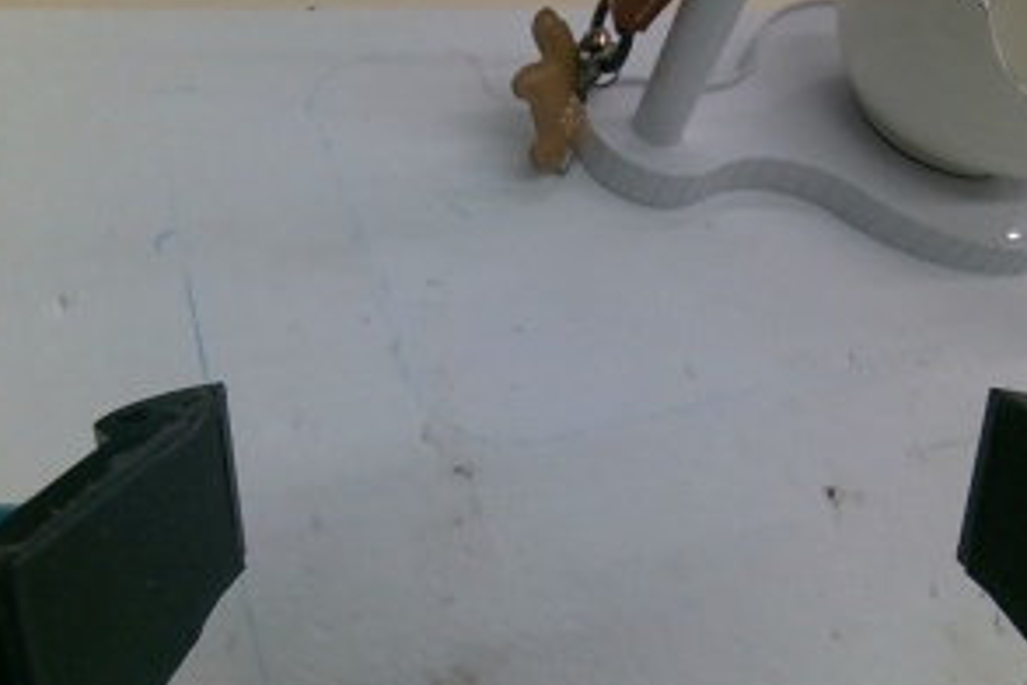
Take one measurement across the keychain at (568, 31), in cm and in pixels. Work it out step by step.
Physical size: about 3.5 cm
Endpoints: (538, 12), (620, 65)
Size in the image = sqrt((620 - 538)^2 + (65 - 12)^2) = 98 px
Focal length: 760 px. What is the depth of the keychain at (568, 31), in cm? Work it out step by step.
Distance from the camera = focal length * physical size / size in the image = 760 * 3.5 / 98 = 27.1 cm
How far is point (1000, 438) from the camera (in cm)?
7.7
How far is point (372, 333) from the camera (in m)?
0.229
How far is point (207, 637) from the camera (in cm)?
17.4
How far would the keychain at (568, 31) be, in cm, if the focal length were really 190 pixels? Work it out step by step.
Distance from the camera = focal length * physical size / size in the image = 190 * 3.5 / 98 = 6.8 cm
